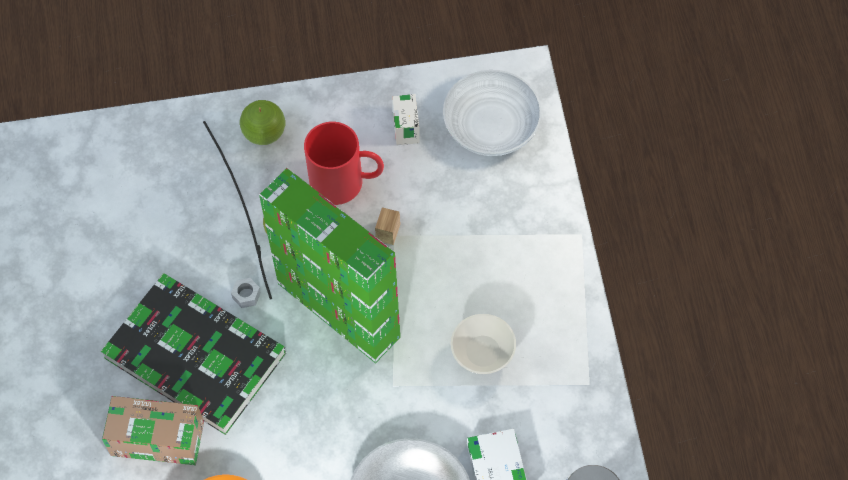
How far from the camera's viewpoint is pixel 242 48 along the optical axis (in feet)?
11.696

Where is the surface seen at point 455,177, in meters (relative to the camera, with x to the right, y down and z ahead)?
(0.050, -0.100, 2.642)

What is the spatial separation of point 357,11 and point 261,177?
3.425 feet

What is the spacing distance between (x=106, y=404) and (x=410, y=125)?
0.641 metres

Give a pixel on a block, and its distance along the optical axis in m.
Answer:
(387, 225), 2.555 m

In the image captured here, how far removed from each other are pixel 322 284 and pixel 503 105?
1.630ft

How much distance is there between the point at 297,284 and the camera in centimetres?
248.5

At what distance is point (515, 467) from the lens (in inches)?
94.08

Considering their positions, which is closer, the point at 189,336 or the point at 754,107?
the point at 189,336

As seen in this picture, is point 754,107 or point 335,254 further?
point 754,107

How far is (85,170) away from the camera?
265.7cm

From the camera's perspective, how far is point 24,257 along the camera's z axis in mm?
2587

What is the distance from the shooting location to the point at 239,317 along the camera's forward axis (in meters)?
2.535

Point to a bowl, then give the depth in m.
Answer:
[492,112], 2.691 m

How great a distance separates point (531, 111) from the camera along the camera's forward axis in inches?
105.25

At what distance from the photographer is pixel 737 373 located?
3205mm

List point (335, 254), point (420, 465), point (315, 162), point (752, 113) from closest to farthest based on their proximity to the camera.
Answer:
1. point (335, 254)
2. point (420, 465)
3. point (315, 162)
4. point (752, 113)

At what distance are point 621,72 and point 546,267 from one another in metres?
1.063

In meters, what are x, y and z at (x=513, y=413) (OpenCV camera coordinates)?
(0.133, 0.257, 2.457)
